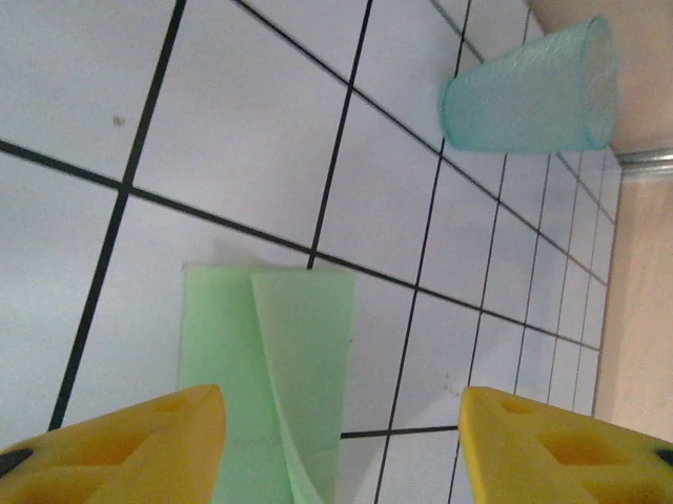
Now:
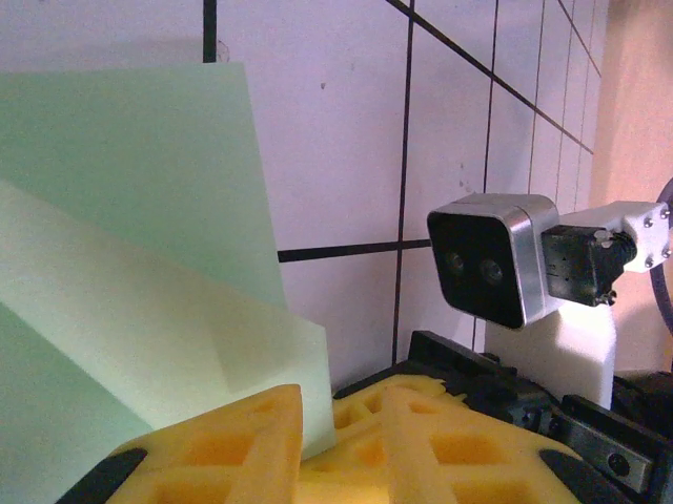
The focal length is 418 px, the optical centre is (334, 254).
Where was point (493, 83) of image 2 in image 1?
[482, 314]
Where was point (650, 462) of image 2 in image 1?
out of view
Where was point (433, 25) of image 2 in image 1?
[432, 290]
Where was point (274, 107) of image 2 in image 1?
[321, 356]
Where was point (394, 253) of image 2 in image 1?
[384, 438]
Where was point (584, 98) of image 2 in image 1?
[584, 306]
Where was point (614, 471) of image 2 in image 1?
out of view
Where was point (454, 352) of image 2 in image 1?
out of view
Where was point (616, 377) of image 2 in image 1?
out of view
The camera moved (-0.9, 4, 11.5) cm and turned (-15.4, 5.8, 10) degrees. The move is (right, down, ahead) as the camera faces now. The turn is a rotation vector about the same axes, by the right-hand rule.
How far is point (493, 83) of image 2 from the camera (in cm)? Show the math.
In image 1: (482, 314)
Lens distortion: small
Without the rotation = (482, 314) rotated by (15.4, -5.8, -10) degrees = (435, 179)
Disparity in y = 179 − 83 = 96 px
Pixels from centre = 179 − 254 = -75 px
Depth = (focal length × move down − pixels from centre × move ahead) / disparity = (418 × 4 − (-75) × 11.5) / 96 = (1672 − (-862.5)) / 96 = 2534.5 / 96 = 26.4 cm
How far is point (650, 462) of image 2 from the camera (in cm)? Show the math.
In image 1: out of view, so can't triangulate
Depth by eye ≈ 11.4 cm
